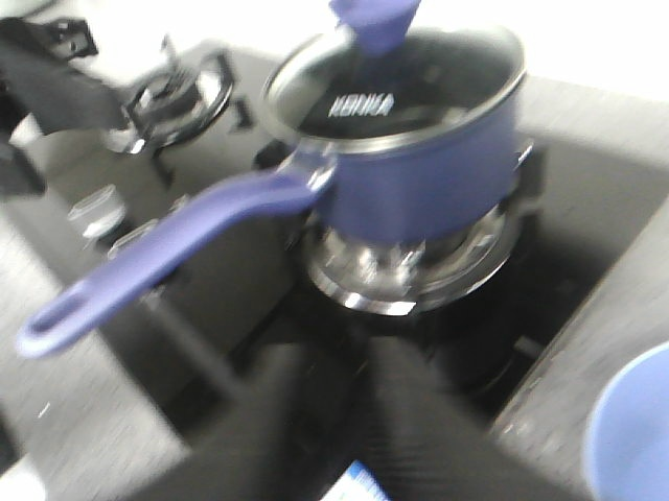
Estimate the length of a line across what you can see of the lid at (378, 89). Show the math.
Physical span ≈ 15.9 cm
Opposite edges: (264, 90), (513, 89)
Span in the image = √((513 − 264)² + (90 − 89)²) = 249 px
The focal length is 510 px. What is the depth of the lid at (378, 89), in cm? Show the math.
Distance = focal length × physical span / span in the image = 510 × 15.9 / 249 = 32.6 cm
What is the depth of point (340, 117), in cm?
30.5
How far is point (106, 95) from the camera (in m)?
0.261
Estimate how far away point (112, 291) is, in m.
0.234
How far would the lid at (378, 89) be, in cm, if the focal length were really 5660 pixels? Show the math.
Distance = focal length × physical span / span in the image = 5660 × 15.9 / 249 = 361.4 cm
